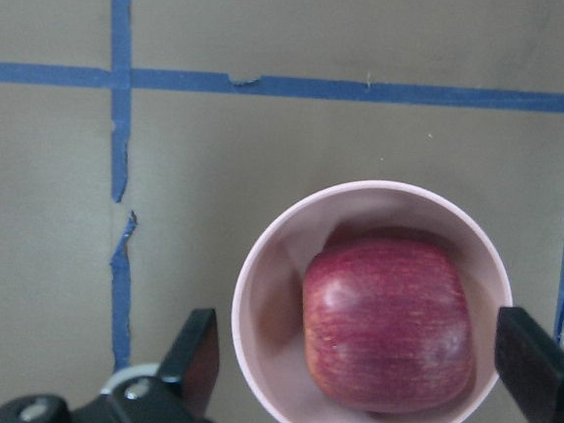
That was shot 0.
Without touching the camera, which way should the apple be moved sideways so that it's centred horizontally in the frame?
left
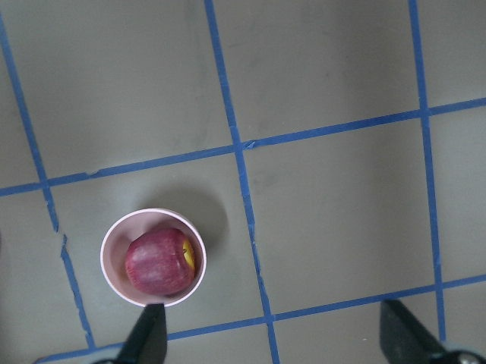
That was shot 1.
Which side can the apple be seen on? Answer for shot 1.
left
